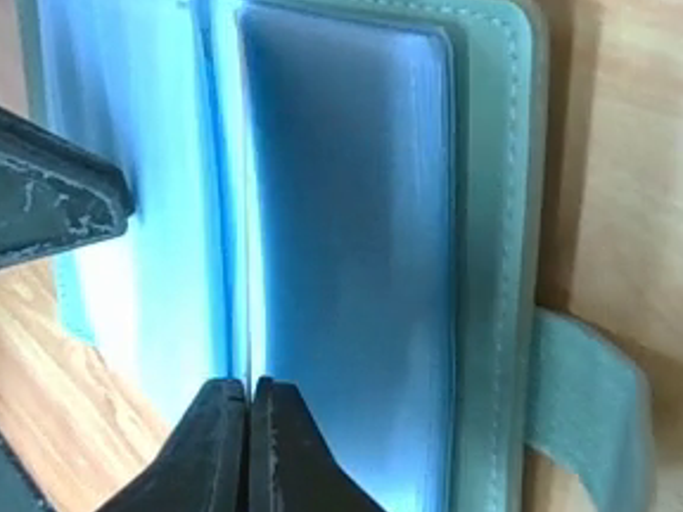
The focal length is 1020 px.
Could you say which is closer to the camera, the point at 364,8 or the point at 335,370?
the point at 364,8

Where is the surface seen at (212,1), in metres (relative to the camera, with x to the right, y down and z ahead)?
(-0.023, -0.044, 0.176)

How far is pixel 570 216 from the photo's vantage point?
13.6cm

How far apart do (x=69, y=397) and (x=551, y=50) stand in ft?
0.697

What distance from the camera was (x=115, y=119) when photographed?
0.706 ft

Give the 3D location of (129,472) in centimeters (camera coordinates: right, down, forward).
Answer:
(-5.9, 6.0, 27.8)

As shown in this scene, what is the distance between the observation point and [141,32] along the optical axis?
0.648ft

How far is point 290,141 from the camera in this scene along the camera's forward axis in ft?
0.544

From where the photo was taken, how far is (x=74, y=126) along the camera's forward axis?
23.0 cm

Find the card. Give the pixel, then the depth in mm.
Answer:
(224,190), 188 mm

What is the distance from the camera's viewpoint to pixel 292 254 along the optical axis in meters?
0.174

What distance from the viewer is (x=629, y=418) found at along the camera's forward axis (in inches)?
5.21

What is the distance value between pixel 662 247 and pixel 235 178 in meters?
0.082

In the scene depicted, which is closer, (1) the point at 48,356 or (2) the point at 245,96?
(2) the point at 245,96

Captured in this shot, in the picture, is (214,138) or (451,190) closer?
(451,190)

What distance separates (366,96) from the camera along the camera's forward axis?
0.148 meters

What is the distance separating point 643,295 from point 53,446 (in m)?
0.244

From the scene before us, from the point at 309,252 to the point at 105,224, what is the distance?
6.5 cm
